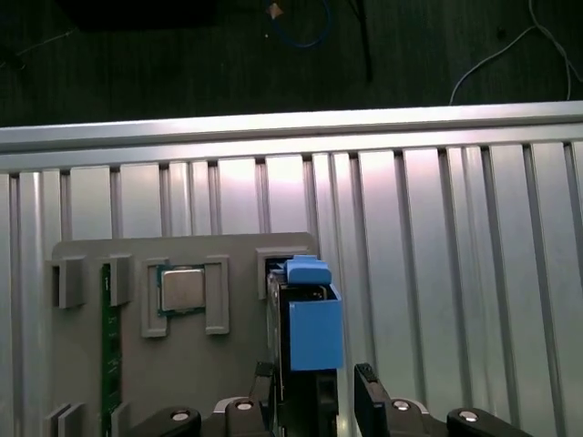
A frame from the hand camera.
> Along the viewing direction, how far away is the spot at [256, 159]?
It's roughly 30.5 cm from the lens.
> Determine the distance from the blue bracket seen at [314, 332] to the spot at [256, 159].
approx 19.6 cm
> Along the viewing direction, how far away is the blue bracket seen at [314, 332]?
About 13.8 cm from the camera.
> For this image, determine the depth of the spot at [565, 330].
30.8 cm from the camera.
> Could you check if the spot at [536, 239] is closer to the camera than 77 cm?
Yes
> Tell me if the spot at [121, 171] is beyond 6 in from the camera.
Yes
